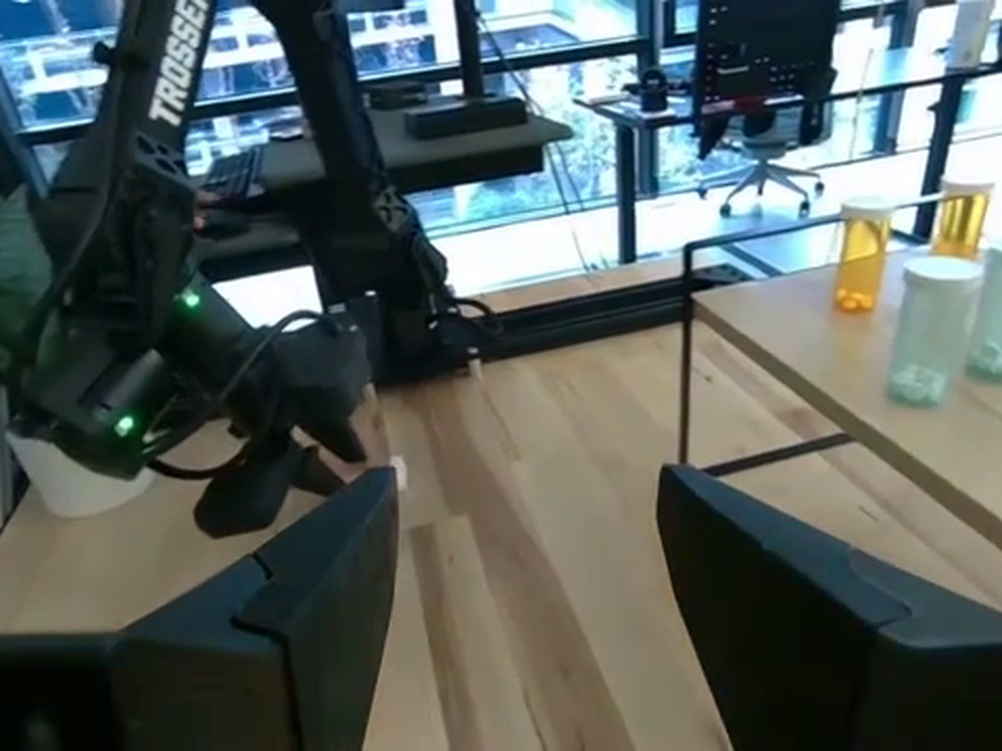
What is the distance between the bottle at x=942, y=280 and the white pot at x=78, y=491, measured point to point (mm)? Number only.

585

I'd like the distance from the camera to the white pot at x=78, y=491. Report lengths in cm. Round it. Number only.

54

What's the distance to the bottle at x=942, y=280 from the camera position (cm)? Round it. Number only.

27

